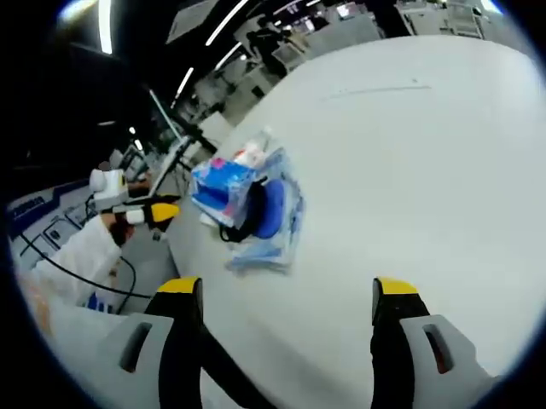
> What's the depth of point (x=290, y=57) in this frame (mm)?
2094 millimetres.
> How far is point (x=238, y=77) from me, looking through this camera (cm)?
362.1 centimetres.
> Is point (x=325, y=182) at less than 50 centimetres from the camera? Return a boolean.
True
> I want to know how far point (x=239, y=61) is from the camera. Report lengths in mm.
3318 millimetres.
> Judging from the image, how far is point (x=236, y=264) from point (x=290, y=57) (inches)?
114.0 inches.
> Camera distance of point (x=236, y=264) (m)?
0.242 metres.
